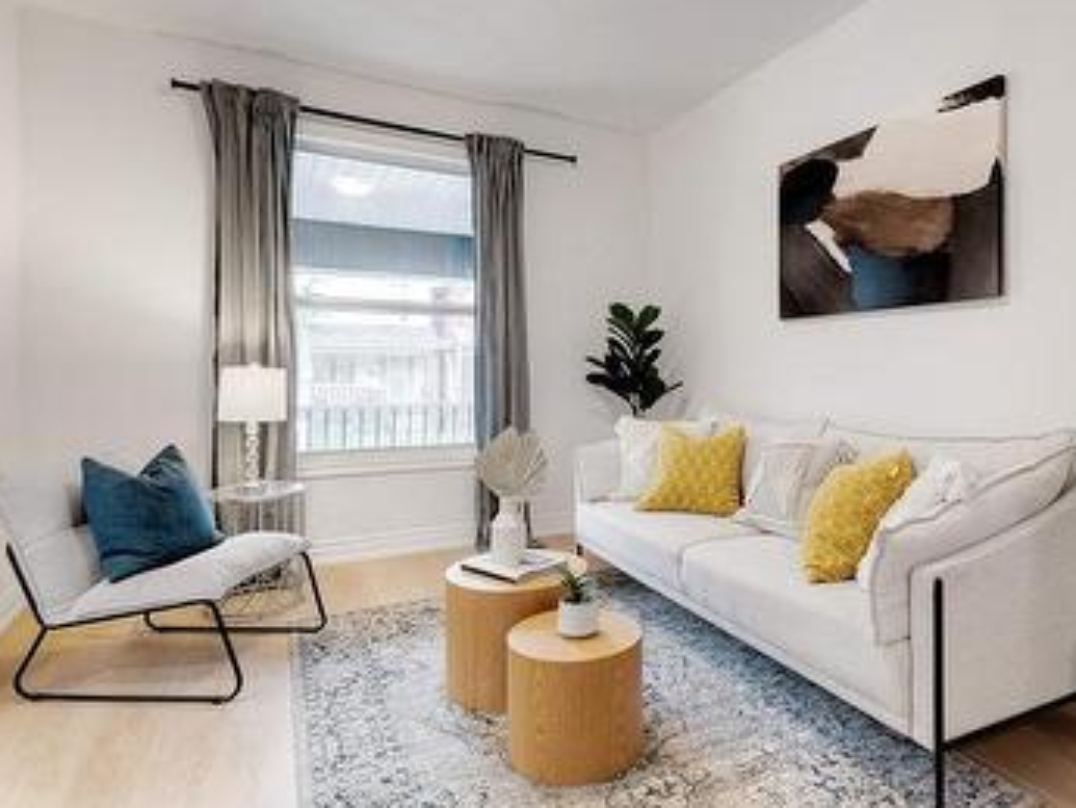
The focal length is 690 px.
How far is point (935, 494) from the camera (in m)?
2.064
